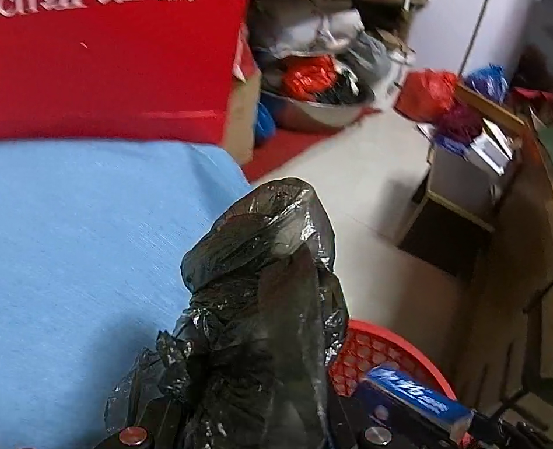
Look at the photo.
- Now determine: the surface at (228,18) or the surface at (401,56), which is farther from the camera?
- The surface at (401,56).
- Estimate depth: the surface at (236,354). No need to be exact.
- 83 mm.
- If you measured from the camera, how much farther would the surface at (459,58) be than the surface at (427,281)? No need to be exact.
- 962 mm.
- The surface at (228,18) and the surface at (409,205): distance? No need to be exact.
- 999 mm.
